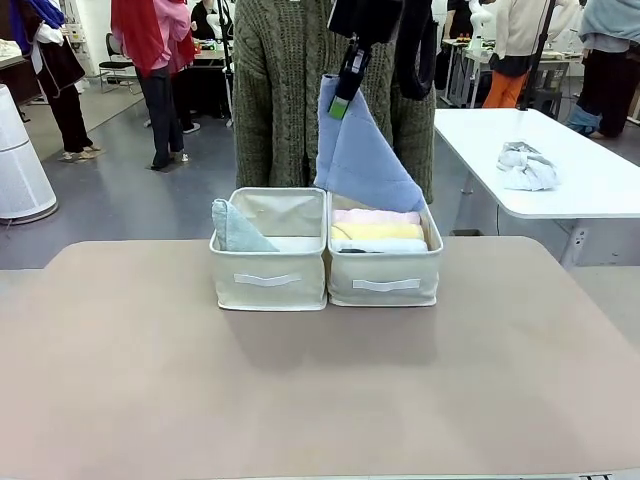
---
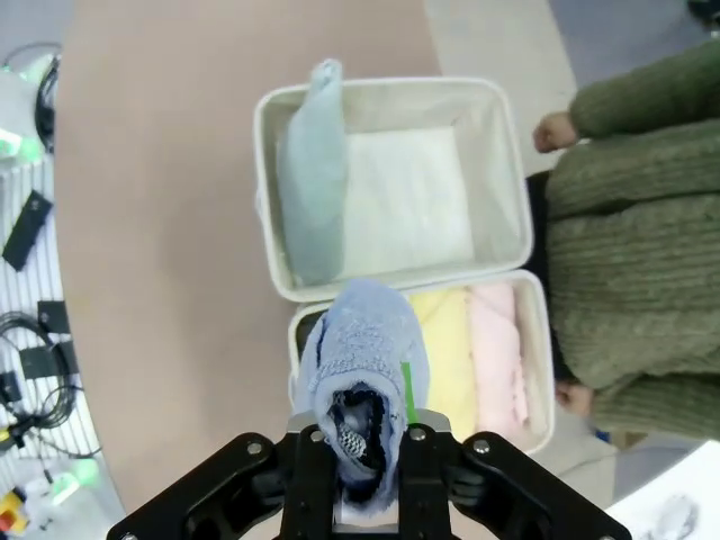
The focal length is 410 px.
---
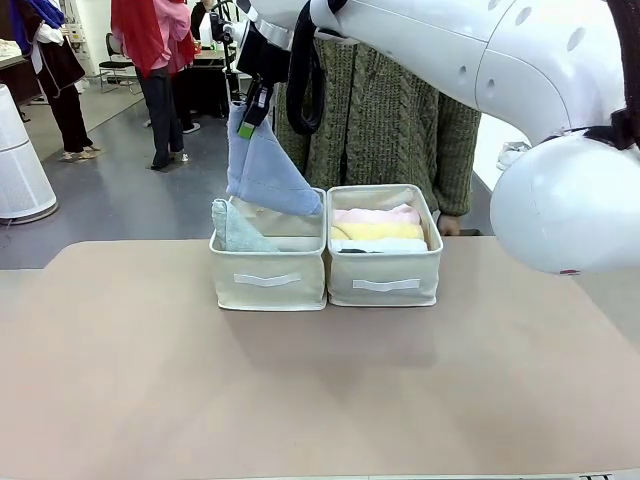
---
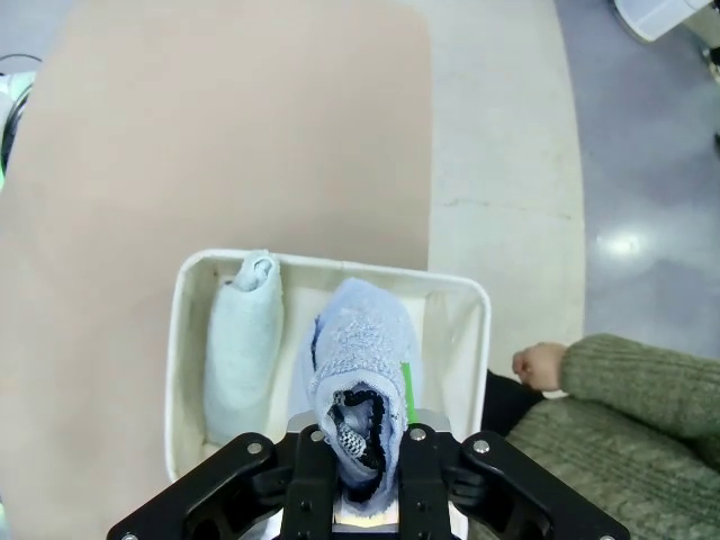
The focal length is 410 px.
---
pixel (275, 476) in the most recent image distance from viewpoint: 97mm
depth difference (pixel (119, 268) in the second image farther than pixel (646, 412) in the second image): 71mm
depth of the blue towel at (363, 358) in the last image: 114mm
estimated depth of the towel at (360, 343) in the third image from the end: 126mm
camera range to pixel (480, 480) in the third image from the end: 93mm
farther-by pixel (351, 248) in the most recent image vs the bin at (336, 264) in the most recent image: 146mm
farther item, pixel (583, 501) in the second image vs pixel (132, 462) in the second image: Pixel (132, 462) in the second image
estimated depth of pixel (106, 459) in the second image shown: 488mm
